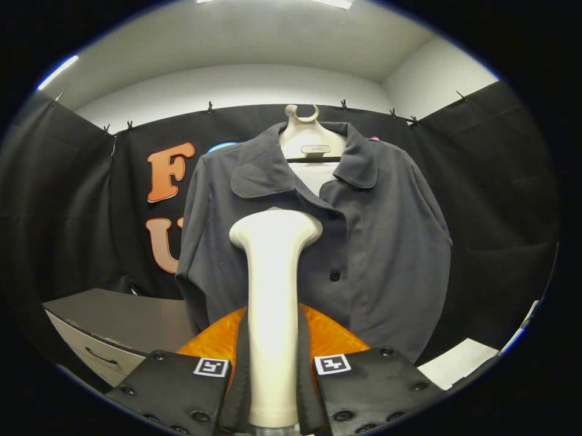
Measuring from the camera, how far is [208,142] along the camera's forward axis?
967 mm

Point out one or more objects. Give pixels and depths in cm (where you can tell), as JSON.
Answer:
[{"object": "grey cabinet", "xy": [116, 327]}, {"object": "pale hanger", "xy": [304, 139]}, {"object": "steamer", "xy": [274, 290], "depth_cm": 12.0}]

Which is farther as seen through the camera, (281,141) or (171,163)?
(171,163)

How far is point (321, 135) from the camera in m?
0.326

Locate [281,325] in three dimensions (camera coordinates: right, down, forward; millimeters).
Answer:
(-4, 71, 99)

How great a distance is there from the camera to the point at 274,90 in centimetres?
119.5

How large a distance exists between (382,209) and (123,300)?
706 millimetres

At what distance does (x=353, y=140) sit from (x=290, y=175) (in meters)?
0.141

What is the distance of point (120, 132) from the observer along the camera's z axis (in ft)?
2.749

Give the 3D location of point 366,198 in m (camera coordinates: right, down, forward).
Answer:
(0.115, -0.035, 0.287)

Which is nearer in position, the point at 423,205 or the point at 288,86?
the point at 423,205

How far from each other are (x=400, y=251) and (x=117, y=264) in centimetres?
128.8

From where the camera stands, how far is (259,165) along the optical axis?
279 mm

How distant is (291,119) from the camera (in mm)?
345

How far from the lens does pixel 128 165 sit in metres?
0.862

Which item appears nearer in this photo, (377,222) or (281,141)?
(377,222)

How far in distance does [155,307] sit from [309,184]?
0.518m

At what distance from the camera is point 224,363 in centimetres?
5.7
